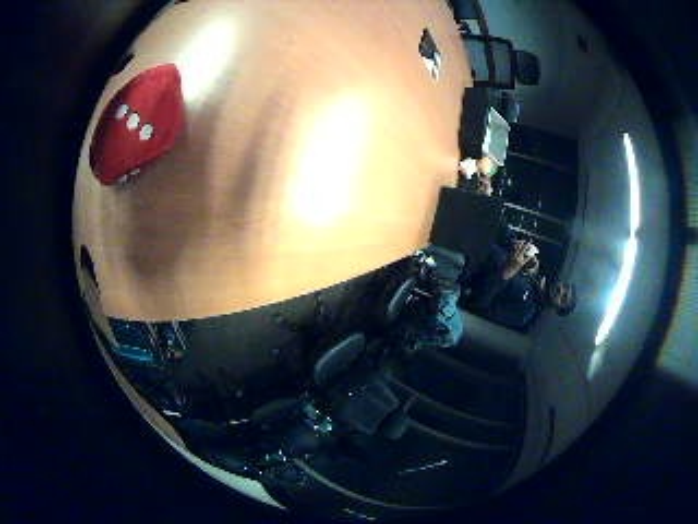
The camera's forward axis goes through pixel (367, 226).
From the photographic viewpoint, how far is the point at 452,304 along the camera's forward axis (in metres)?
1.566

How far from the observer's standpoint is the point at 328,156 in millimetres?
224

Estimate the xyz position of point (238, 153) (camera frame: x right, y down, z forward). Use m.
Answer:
(-0.136, -0.071, 0.133)

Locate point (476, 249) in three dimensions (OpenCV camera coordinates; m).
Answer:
(0.475, 0.124, 0.623)

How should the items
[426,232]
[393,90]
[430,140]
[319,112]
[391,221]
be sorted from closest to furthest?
[319,112] < [393,90] < [391,221] < [430,140] < [426,232]

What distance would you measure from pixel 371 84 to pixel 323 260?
331mm

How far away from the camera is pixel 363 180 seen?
0.299 meters

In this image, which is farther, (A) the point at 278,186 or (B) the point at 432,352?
(B) the point at 432,352

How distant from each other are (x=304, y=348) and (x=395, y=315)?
42.75 inches

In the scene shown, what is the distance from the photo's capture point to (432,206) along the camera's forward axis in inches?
26.98

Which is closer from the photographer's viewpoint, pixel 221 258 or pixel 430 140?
pixel 221 258

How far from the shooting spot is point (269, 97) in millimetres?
133

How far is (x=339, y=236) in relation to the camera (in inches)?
11.48

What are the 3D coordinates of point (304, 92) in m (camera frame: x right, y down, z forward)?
(-0.081, -0.163, 0.162)

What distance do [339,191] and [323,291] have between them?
1.358 m

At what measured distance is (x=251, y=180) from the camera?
0.503 ft

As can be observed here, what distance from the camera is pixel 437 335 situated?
1404 millimetres

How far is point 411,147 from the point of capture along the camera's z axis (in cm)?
40.3

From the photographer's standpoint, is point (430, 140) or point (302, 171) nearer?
point (302, 171)

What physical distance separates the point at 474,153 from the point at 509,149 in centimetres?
412.7

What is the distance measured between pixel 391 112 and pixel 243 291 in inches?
16.19

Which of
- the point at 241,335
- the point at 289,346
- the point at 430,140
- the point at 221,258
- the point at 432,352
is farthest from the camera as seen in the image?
the point at 432,352

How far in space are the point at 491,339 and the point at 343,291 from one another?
3.069 metres
